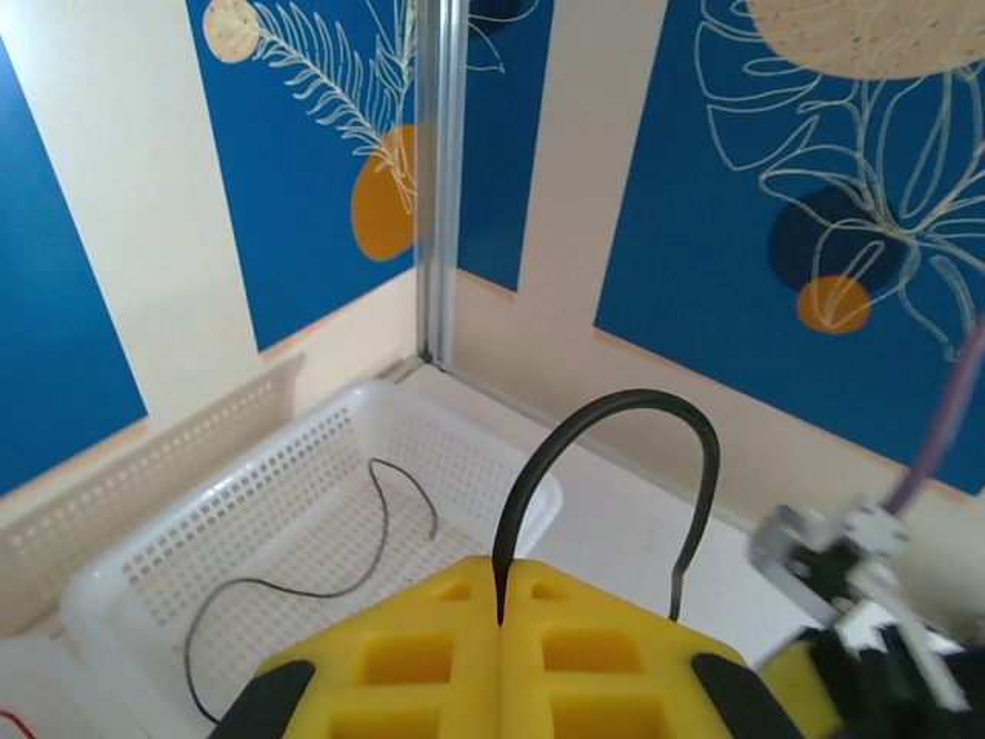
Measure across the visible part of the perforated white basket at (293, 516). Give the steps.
Actual span ≈ 35.5 cm
Edge pixels: (103, 674), (478, 429)
Span in the image = √((478 - 103)² + (674 - 429)²) = 448 px
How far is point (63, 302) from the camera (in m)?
0.457
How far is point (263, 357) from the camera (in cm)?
65.4
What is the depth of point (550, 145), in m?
0.656
